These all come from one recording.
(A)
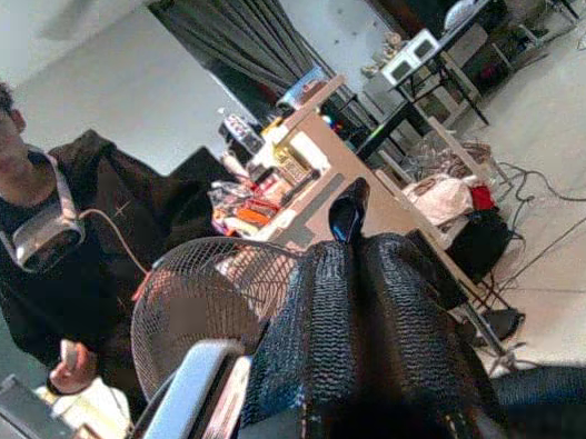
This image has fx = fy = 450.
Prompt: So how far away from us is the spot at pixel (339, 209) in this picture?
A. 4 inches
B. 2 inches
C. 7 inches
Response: A.

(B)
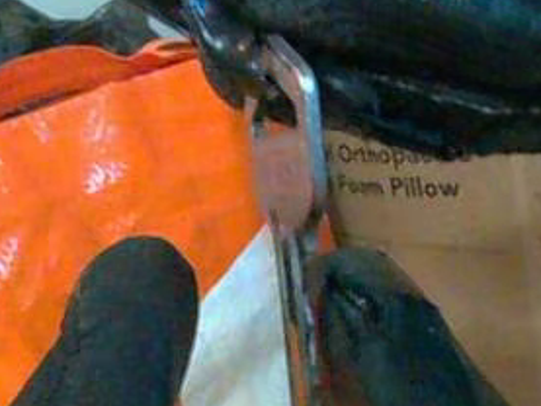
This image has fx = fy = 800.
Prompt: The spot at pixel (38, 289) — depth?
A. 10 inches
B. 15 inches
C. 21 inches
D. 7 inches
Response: A.

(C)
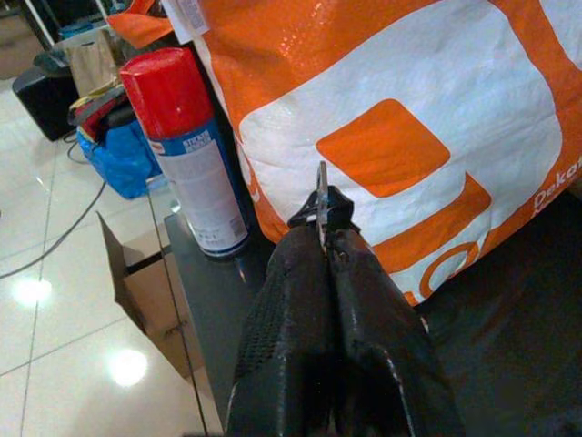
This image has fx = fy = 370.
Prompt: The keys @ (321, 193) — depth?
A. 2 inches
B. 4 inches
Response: B.

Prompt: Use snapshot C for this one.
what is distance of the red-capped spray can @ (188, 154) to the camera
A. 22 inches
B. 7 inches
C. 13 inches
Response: C.

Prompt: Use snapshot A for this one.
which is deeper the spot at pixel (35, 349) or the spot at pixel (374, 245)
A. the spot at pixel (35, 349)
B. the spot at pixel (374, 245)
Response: A.

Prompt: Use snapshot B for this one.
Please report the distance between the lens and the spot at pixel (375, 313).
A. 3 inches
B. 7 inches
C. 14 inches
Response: A.

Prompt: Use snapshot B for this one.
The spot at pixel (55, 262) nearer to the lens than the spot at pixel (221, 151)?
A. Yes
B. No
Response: A.

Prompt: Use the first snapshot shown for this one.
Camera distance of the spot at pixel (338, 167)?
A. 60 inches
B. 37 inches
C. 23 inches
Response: A.

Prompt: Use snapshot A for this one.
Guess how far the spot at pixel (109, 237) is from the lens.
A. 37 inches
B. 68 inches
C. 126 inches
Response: A.

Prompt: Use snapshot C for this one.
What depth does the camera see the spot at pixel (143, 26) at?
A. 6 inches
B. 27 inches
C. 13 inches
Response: C.

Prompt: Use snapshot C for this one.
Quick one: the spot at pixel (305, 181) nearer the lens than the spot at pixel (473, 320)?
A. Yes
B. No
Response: A.

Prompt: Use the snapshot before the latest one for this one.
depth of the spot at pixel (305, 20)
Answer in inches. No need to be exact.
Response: 3 inches.

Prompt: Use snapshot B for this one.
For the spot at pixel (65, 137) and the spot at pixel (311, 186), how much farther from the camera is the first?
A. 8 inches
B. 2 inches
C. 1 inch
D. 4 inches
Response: A.

